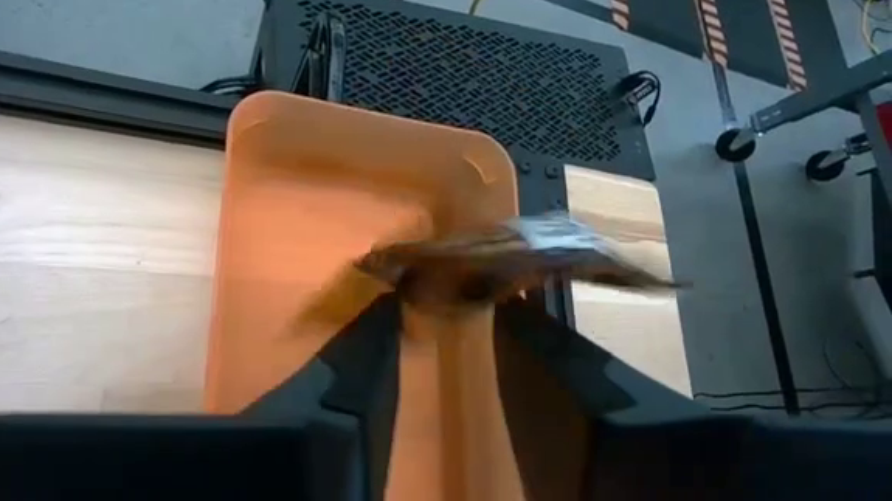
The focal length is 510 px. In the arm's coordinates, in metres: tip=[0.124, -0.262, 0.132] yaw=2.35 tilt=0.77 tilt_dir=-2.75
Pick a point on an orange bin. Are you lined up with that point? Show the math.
Orange bin: pixel (287, 222)
Going straight down, the gripper lands at: (313, 358)
Offset right in the picture ≈ -0.018 m
Offset up in the picture ≈ 0.063 m
Picture right, in the arm's axes = (cos(yaw), sin(yaw)) = (cos(2.35), sin(2.35)) = (-0.703, 0.711)
Picture up, in the arm's axes = (-sin(yaw), cos(yaw)) = (-0.711, -0.703)
Move = offset right · picture right + offset up · picture up = -0.018 · (-0.703, 0.711) + 0.063 · (-0.711, -0.703) = (-0.032, -0.057) m
Target = tip + move = (0.124, -0.262) + (-0.032, -0.057) = (0.092, -0.319) m
Distance to move = √((-0.032)² + (-0.057)²) = 0.065 m
Lined up (within 0.02 m)? 0.065 ≥ 0.02, so no
